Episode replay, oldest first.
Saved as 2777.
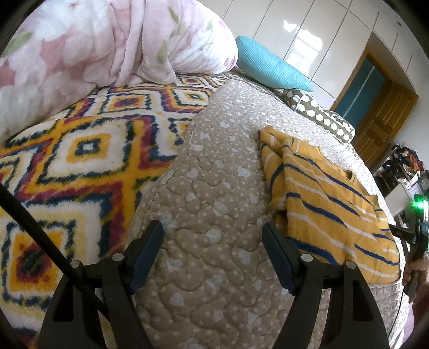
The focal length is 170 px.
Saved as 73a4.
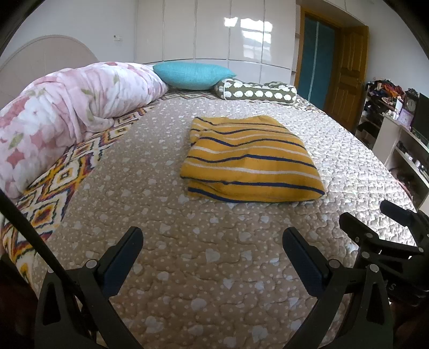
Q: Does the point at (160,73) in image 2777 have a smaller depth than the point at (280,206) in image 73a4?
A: no
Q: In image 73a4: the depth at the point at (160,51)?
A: 64 in
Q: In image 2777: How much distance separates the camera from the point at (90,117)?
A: 6 in
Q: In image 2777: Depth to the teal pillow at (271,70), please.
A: 22 in
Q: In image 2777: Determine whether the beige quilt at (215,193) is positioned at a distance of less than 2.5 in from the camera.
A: no
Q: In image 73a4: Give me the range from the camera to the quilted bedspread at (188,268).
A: 6 in
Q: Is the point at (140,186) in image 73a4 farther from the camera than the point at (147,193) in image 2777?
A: yes
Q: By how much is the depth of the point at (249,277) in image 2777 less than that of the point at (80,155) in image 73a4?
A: 9 in
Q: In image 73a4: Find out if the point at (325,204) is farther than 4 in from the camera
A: yes
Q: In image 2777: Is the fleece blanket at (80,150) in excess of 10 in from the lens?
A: no
